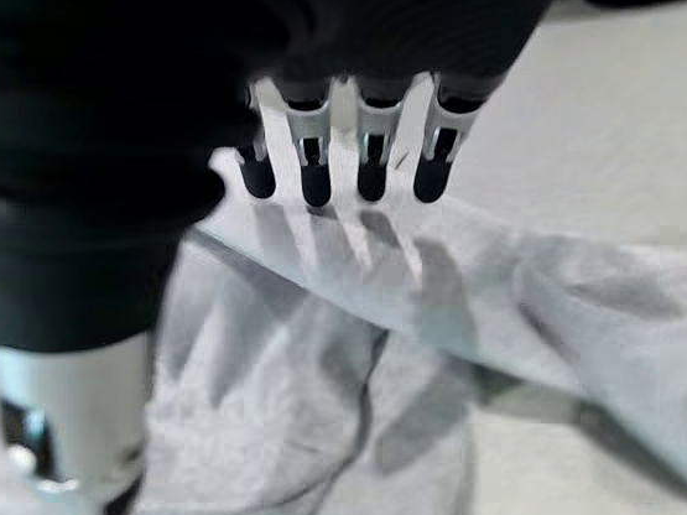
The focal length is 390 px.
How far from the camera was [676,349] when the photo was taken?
0.16 m

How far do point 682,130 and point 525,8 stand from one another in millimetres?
292

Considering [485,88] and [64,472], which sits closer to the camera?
[64,472]

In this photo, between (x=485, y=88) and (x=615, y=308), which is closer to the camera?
(x=485, y=88)

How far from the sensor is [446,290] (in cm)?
18.8

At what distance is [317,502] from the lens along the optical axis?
16.1cm

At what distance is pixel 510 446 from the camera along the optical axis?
0.538 feet

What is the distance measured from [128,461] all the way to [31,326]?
3.4cm

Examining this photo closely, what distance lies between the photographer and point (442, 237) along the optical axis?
206 mm

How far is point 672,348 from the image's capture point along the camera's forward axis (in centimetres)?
16.0

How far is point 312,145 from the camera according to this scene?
15.1 cm

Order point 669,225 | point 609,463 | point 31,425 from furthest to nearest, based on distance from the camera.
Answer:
point 669,225 → point 609,463 → point 31,425

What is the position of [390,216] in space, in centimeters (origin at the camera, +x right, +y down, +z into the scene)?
(2.5, -2.3, 21.4)

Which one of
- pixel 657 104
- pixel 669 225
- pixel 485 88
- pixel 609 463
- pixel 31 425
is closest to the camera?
pixel 31 425

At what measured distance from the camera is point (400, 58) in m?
0.08

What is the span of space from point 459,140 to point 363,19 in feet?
0.26

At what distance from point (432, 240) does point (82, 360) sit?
6.74 inches

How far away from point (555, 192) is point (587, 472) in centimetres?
17.9

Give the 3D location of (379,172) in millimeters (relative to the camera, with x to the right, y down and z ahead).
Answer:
(15, -36, 169)

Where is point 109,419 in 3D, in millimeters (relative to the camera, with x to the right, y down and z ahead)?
(-40, 28, 65)

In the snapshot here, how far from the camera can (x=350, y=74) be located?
83 mm

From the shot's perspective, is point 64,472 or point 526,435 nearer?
point 64,472

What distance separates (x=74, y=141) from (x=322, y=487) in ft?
0.54
